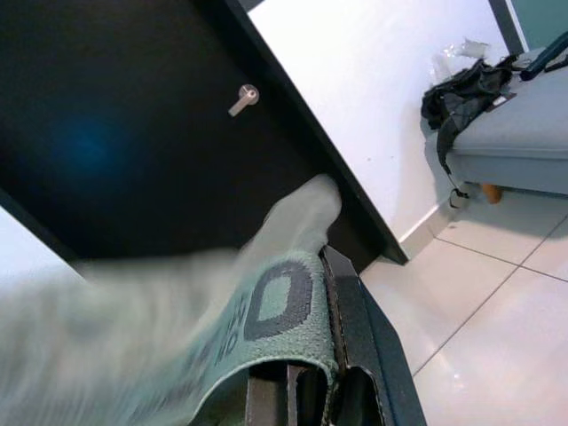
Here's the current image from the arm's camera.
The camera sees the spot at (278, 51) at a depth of 105.6 cm.
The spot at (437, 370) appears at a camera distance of 93.5 cm.
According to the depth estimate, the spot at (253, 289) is 8.6 cm from the camera.
